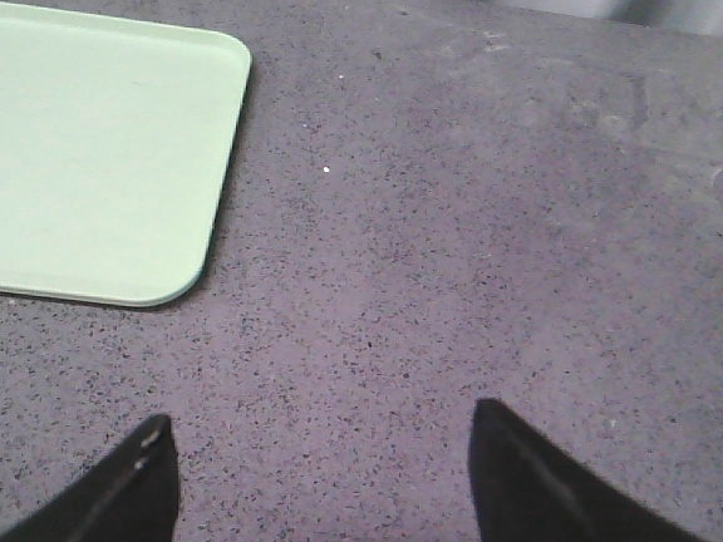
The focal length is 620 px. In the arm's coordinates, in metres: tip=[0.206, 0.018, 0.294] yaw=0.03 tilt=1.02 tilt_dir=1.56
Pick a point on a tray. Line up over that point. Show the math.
Tray: pixel (77, 132)
Going straight down, the gripper lands: below the image
Offset right in the image ≈ -0.160 m
Offset up in the image ≈ 0.302 m
Image right, in the arm's axes = (cos(yaw), sin(yaw)) = (cos(0.03), sin(0.03)) = (1.000, 0.030)
Image up, in the arm's axes = (-sin(yaw), cos(yaw)) = (-0.030, 1.000)
Move = offset right × image right + offset up × image up = -0.160 × (1.000, 0.030) + 0.302 × (-0.030, 1.000) = (-0.169, 0.297) m
Target = tip + move = (0.206, 0.018) + (-0.169, 0.297) = (0.037, 0.315) m
Distance to move = √((-0.169)² + 0.297²) = 0.342 m
Lined up before moving (within 0.02 m)? 0.342 ≥ 0.02, so no
